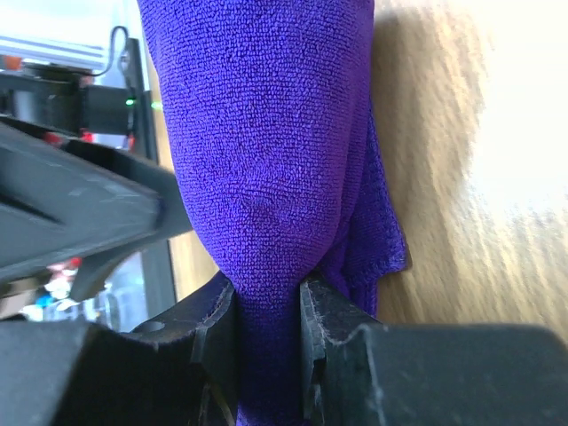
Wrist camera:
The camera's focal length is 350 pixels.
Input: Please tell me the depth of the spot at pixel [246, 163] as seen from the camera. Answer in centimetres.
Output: 10.3 cm
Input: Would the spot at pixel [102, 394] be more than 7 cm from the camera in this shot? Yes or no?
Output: no
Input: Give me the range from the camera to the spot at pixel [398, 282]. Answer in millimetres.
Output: 123 mm
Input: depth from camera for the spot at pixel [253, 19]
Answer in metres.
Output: 0.093 m
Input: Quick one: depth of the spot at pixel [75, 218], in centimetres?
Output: 12.1 cm
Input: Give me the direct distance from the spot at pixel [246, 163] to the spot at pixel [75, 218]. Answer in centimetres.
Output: 6.6 cm
